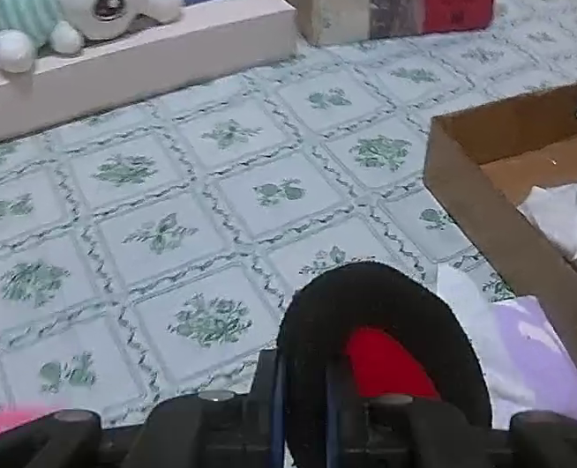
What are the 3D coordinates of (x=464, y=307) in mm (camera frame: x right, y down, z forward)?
(89, 38, 327)

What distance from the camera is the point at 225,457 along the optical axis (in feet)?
0.321

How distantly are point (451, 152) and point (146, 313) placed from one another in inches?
9.60

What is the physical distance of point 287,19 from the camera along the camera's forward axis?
624mm

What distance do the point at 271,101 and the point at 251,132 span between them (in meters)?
0.050

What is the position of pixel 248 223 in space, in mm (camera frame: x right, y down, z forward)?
(-30, -8, 493)

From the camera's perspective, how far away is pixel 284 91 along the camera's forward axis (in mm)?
609

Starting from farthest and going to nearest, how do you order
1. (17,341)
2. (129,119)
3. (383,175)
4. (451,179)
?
(129,119) → (383,175) → (451,179) → (17,341)

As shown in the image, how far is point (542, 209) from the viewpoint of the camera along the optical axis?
1.441ft

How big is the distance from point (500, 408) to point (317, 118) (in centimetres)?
34.6

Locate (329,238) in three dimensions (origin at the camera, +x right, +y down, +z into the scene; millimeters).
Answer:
(30, 3, 483)

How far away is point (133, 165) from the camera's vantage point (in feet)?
1.766

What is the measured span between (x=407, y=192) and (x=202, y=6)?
0.926 feet

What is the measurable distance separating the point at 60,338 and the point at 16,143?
0.228 metres

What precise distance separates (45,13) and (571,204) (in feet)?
1.491

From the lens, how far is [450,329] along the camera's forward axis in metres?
0.183

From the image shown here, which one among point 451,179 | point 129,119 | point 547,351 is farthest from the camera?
point 129,119

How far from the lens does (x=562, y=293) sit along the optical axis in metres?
0.387

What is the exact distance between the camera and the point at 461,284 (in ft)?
1.103

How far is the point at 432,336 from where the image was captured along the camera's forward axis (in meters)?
0.180

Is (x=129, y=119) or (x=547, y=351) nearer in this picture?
(x=547, y=351)

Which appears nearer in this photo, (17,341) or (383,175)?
(17,341)

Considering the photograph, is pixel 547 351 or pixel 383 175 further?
pixel 383 175
